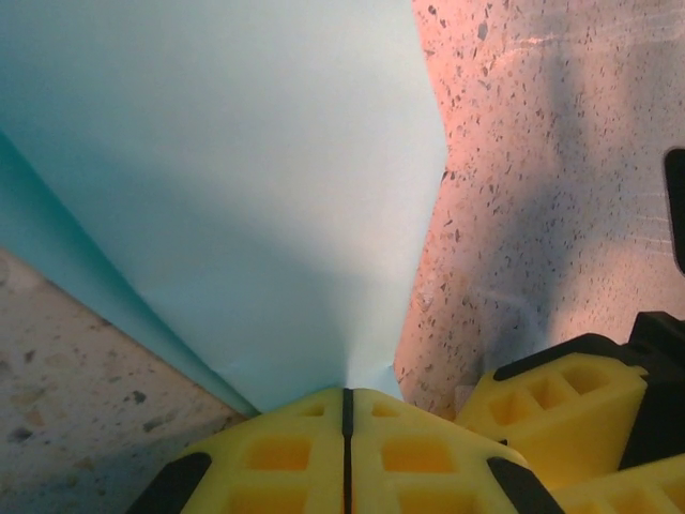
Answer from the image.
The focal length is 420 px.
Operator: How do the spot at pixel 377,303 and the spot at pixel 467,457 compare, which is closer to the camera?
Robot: The spot at pixel 467,457.
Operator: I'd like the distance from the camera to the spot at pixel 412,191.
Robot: 10.0 cm.
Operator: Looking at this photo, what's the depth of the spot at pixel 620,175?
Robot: 21.4 cm.
